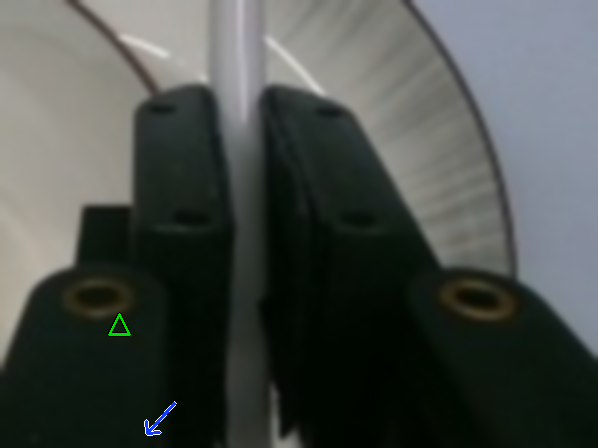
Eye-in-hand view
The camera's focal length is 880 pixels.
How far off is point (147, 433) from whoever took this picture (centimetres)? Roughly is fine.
7 cm.
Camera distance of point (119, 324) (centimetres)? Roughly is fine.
8 cm.
